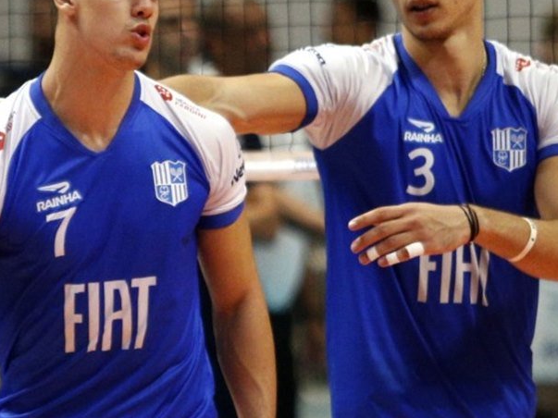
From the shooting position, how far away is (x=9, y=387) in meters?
8.75

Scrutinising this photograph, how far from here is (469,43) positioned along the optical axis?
9847mm

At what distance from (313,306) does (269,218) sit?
2.78 metres

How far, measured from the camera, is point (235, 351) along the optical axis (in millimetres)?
9123

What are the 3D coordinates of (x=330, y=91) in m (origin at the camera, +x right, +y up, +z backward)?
(0.15, 0.33, -9.58)

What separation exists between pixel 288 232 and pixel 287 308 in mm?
1515

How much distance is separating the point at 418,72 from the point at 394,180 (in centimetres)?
37

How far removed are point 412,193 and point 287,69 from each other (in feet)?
1.64

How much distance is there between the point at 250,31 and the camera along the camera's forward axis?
571 inches

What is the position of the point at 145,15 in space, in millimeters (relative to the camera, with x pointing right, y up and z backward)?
(-338, 492, -8654)

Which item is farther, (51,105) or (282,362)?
(282,362)

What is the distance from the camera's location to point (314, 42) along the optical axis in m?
19.8

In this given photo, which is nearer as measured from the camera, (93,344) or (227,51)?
(93,344)

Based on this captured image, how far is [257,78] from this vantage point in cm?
954

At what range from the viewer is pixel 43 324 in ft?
28.0

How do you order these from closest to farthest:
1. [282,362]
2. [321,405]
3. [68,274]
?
[68,274] → [282,362] → [321,405]

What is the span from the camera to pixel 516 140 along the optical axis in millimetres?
9770

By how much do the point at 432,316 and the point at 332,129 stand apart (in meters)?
0.65

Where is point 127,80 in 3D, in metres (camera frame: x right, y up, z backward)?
(-0.39, 0.33, -8.75)

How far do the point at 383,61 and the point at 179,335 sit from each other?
1370mm

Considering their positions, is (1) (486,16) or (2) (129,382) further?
(1) (486,16)

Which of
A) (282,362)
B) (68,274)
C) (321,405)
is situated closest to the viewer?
(68,274)

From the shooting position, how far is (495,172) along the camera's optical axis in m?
9.73
